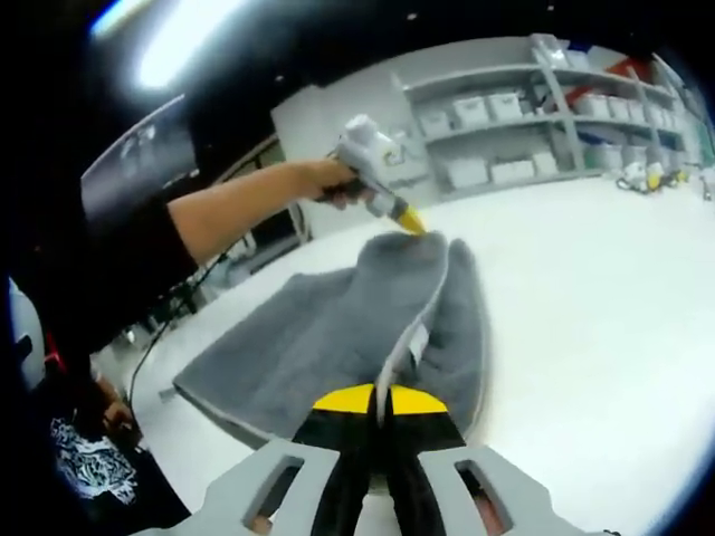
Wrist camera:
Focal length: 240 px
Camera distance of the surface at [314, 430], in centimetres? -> 7.0 cm.
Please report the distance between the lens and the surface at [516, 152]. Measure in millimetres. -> 2051 mm.
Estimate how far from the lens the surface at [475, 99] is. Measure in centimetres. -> 147.5 cm.
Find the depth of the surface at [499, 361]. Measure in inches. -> 5.4 in.
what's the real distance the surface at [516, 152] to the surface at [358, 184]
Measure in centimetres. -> 273.0 cm.
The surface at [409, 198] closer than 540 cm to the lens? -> Yes.
